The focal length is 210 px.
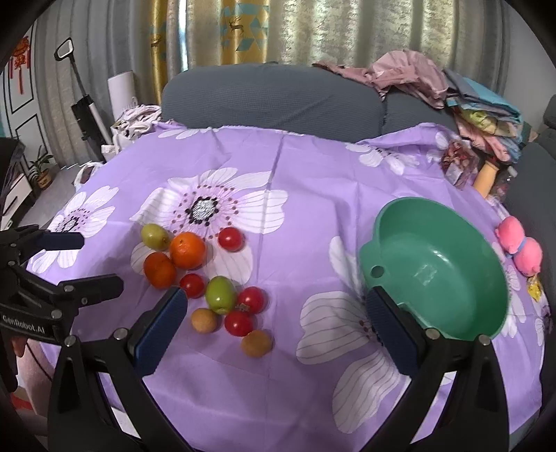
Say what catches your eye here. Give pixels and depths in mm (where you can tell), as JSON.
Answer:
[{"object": "pink plush toy", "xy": [521, 249]}, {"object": "grey sofa", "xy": [271, 101], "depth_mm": 565}, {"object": "green plastic bowl", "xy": [451, 271], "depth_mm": 233}, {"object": "table", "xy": [243, 399], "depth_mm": 125}]

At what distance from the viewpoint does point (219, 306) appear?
0.191 metres

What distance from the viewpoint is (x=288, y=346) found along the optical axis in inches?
6.91

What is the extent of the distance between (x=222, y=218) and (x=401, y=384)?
0.297m

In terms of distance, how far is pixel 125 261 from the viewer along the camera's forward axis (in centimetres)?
22.3

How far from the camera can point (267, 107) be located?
576 millimetres

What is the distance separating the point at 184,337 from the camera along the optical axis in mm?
174

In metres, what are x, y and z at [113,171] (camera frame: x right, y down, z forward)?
(-0.417, -0.140, 0.405)

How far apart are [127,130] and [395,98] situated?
93.0 cm

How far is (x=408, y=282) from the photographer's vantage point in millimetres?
236

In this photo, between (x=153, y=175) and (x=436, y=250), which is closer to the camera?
(x=436, y=250)

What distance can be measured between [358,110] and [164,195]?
0.561 meters

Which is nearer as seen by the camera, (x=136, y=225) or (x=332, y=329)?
(x=332, y=329)

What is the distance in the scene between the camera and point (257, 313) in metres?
0.205

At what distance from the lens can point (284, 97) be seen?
55.5 cm

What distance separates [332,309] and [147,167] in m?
0.471

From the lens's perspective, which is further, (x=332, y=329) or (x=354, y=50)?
(x=354, y=50)

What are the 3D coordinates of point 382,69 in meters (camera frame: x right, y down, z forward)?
(0.315, -0.485, 0.464)
